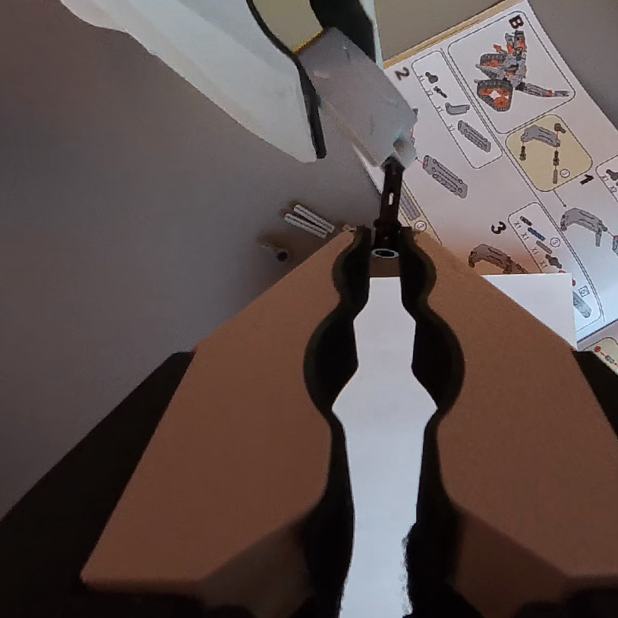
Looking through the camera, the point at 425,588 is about 27.5 cm away.
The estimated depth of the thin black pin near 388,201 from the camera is 15.2 cm.
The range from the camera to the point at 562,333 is 27.5 cm.
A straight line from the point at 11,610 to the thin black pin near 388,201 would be 11.4 cm long.
